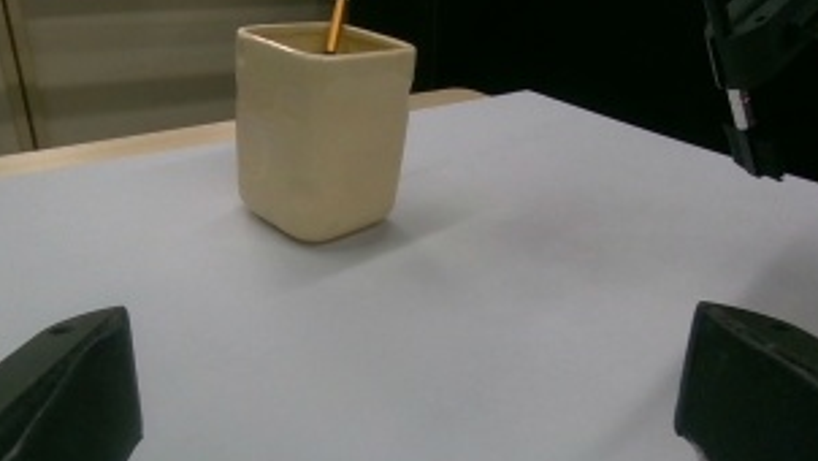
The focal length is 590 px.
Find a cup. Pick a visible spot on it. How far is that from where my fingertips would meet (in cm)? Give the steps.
Where the fingertips would meet: pixel (404, 324), depth ≈ 11.2 cm
Cup: pixel (323, 128), depth ≈ 30.6 cm
Forward = object depth - fingertip depth = 30.6 - 11.2 = 19.4 cm
Right of the fingertips ≈ -2.3 cm
Down from the fingertips ≈ -9.1 cm
Distance = √(forward² + right² + down²) = √(19.4² + (-2.3)² + (-9.1)²) = 21.6 cm
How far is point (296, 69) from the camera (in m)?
0.29
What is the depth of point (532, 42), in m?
1.24
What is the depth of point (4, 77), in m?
1.29
